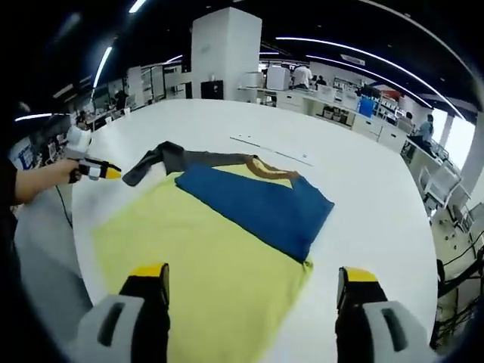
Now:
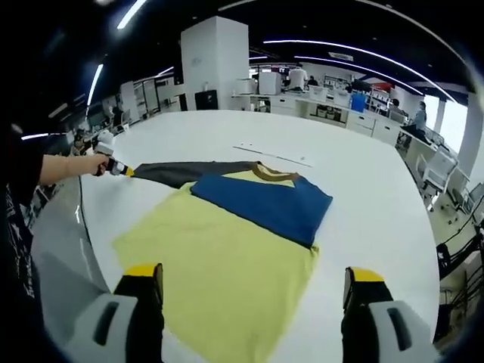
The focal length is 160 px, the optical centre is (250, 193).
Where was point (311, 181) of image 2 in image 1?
[312, 183]
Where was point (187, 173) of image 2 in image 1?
[176, 162]
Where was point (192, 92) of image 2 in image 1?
[198, 81]
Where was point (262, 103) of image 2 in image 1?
[268, 98]
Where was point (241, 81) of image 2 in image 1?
[249, 74]
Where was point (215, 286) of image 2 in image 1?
[188, 296]
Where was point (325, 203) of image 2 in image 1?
[325, 210]
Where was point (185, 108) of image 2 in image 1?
[190, 96]
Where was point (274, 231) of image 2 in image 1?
[262, 237]
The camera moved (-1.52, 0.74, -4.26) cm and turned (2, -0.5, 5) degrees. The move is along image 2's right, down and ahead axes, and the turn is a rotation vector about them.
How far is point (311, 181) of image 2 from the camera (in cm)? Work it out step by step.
In image 1: (312, 183)
Lens distortion: small
With the camera's turn undone = (312, 183) rotated by (-2, 0.5, -5) degrees = (313, 183)
Shift in x = 313 - 311 = 2 px, too small to triangulate
Estimated depth ≈ 39.4 cm
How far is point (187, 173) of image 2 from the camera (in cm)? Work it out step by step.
In image 1: (176, 162)
Lens distortion: too large to triangulate
Estimated depth ≈ 43.4 cm
